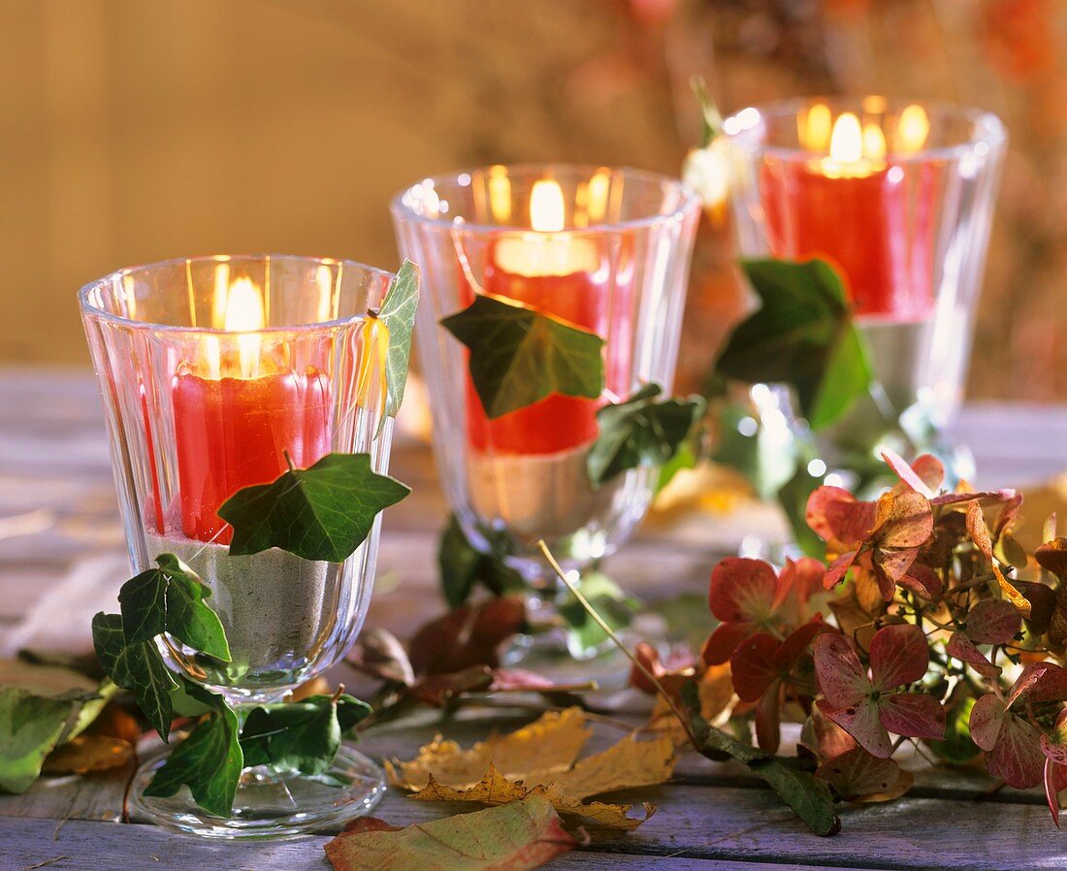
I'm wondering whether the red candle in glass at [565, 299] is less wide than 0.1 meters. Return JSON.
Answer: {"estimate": true}
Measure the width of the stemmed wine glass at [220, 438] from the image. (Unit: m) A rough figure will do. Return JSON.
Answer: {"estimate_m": 0.07}
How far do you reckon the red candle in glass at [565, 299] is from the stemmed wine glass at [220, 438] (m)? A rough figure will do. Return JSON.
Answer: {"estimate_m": 0.13}
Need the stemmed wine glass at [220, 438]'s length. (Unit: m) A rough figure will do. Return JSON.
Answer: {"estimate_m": 0.15}
